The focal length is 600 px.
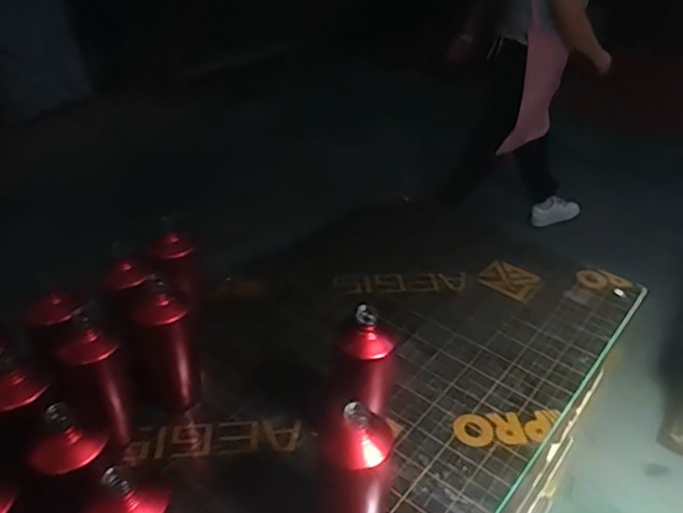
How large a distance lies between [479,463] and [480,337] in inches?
10.43

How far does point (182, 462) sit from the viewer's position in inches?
31.14

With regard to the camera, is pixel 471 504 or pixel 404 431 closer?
pixel 471 504

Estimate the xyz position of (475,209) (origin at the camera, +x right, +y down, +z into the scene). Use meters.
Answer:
(0.546, -0.191, 2.430)

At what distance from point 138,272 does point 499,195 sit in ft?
6.216

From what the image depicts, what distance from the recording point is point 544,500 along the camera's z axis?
1.498 m

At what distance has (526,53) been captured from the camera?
211.5cm

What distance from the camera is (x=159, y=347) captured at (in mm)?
787

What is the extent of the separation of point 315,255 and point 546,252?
6.166ft

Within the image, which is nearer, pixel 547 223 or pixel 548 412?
pixel 548 412

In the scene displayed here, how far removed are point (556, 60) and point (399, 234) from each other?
127.2 centimetres

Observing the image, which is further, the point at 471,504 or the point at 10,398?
the point at 471,504

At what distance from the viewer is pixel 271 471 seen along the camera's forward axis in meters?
0.787

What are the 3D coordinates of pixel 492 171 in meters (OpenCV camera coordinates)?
(0.599, -0.335, 2.361)

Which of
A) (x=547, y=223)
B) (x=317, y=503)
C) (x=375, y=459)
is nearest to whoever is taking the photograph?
(x=375, y=459)

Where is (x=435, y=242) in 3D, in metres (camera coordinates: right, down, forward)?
(0.206, -0.030, 1.311)

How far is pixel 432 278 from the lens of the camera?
44.92 inches

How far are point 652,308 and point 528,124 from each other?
94.8 cm

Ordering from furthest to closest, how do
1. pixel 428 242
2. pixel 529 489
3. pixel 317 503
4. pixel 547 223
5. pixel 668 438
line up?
pixel 547 223, pixel 668 438, pixel 428 242, pixel 529 489, pixel 317 503

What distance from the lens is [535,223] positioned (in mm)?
2668

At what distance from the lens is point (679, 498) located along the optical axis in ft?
5.345

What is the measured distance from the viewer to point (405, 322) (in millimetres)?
1045

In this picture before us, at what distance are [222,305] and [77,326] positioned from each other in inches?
15.19
